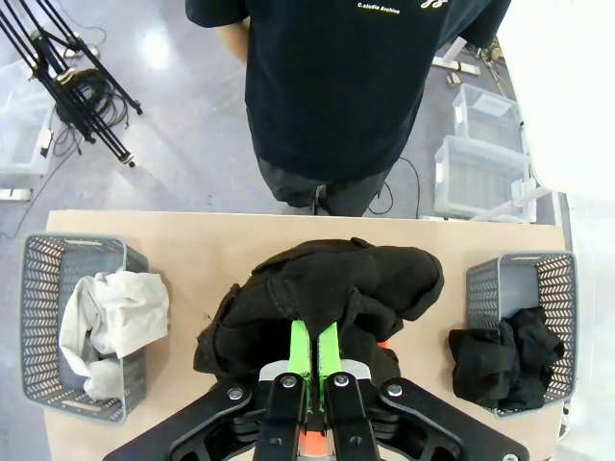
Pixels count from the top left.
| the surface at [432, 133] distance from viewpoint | 1723 millimeters. |
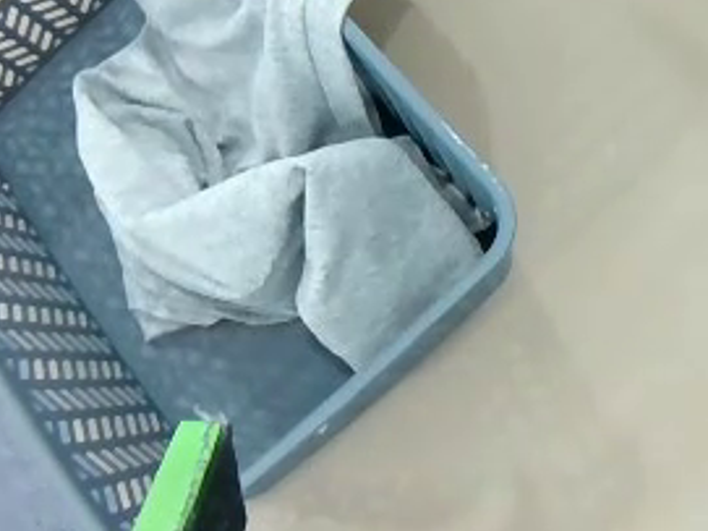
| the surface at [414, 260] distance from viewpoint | 421 millimeters. |
